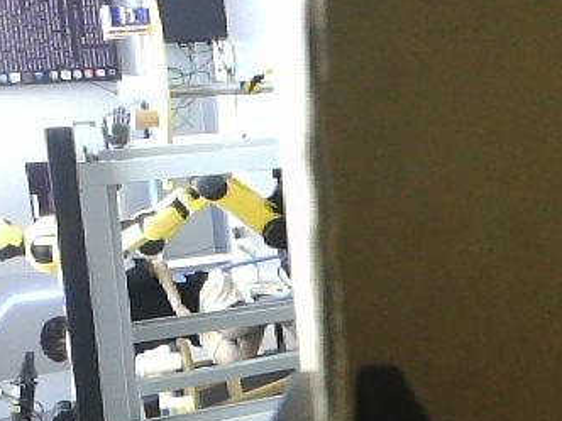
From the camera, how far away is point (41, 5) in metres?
3.903

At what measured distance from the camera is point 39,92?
3.963 meters

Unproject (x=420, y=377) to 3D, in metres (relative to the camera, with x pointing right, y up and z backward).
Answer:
(0.023, -0.027, -0.134)

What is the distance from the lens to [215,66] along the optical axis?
143.21 inches

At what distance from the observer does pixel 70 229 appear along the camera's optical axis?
3.889ft

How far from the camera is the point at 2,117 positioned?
395.3 centimetres

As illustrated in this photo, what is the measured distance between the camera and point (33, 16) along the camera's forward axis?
12.809 ft

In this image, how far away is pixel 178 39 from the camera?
3583mm

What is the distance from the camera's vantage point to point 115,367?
4.002 ft

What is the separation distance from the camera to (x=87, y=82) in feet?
13.141
